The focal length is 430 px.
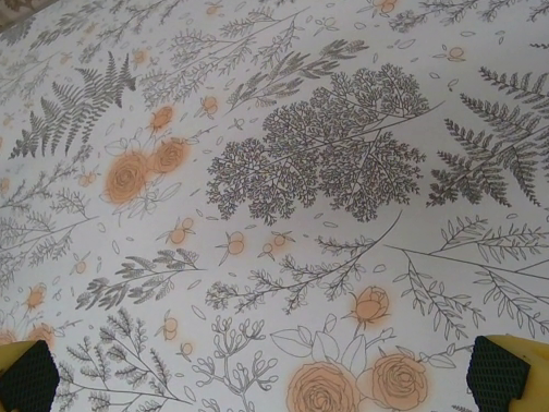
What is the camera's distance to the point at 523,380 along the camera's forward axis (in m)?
0.079

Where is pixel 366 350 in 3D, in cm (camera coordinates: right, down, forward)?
(4.8, 7.5, 22.6)

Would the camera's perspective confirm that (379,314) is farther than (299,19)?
No

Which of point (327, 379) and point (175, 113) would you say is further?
point (175, 113)

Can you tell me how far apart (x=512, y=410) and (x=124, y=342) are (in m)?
0.255

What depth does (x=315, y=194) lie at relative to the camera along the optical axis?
26.8 centimetres

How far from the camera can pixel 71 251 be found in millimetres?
333

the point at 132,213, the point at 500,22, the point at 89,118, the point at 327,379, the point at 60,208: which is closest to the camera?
the point at 327,379

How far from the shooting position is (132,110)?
0.361 metres

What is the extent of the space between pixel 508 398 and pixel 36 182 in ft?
1.313

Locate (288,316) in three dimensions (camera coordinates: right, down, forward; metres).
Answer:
(0.008, 0.064, 0.248)

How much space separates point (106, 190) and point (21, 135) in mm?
150

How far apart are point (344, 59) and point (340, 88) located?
0.024m

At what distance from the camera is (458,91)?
0.254 meters

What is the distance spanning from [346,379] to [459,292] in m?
0.073

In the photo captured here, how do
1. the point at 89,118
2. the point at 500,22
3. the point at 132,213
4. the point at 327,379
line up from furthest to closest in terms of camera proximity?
1. the point at 89,118
2. the point at 132,213
3. the point at 500,22
4. the point at 327,379

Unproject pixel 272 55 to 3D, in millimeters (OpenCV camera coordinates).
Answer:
(-1, -115, 320)

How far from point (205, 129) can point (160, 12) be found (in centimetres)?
15.4

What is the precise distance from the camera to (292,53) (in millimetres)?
313

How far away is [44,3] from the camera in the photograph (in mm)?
522

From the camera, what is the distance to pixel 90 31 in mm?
429

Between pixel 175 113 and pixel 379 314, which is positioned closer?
pixel 379 314

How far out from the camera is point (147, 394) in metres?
0.266
